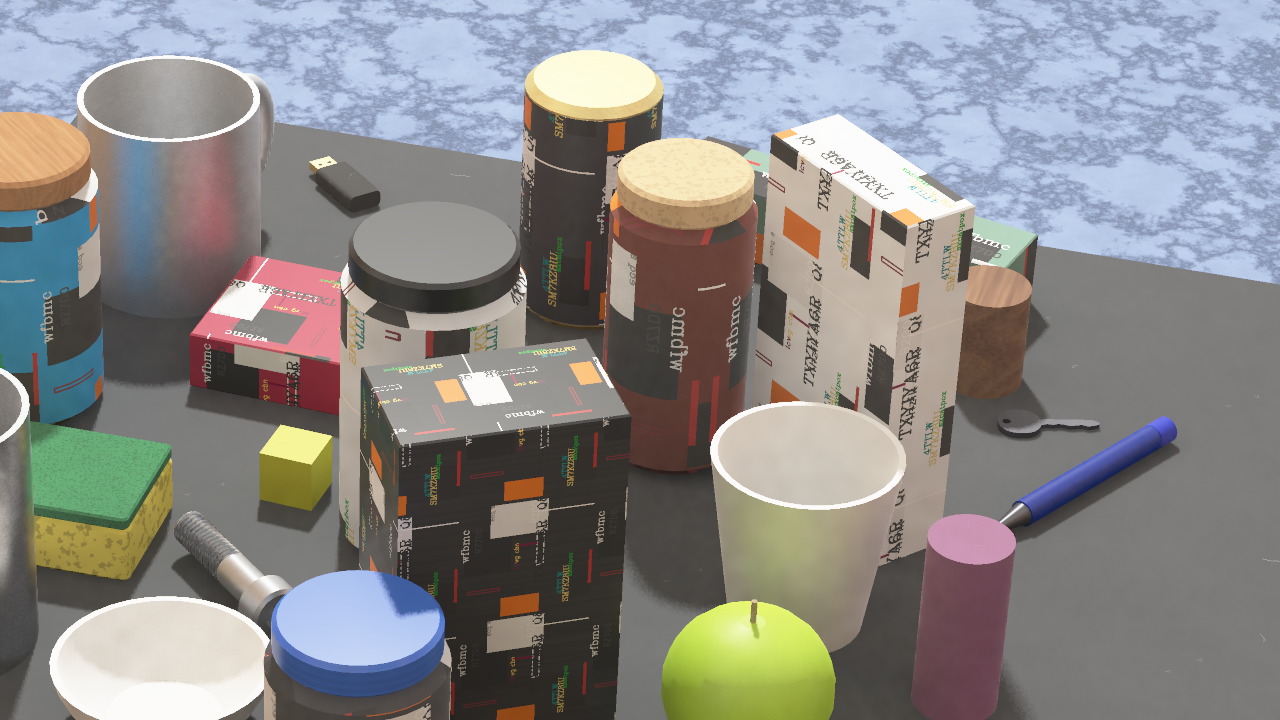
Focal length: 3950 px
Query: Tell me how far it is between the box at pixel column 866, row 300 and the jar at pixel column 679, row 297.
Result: About 0.3 feet
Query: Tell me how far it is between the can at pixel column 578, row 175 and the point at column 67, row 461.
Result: About 0.9 feet
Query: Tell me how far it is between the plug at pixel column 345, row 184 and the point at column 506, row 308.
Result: About 1.1 feet
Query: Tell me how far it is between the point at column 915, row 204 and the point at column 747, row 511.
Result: About 0.5 feet
